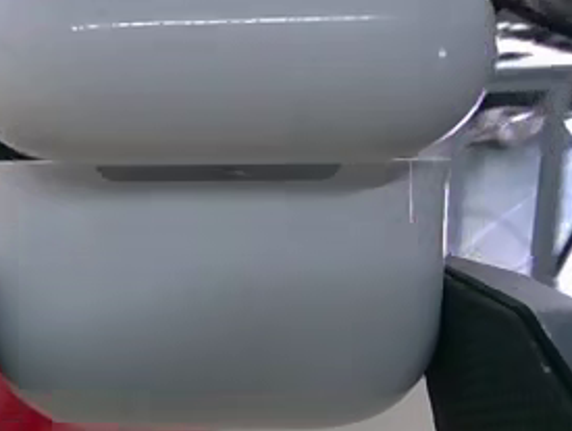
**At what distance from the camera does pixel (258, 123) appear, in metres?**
0.080

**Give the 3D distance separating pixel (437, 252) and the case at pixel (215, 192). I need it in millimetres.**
24

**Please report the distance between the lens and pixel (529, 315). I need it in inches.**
3.2

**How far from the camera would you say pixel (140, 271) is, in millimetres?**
85

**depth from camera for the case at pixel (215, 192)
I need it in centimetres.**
8.6

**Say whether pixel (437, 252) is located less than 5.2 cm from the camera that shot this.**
No.

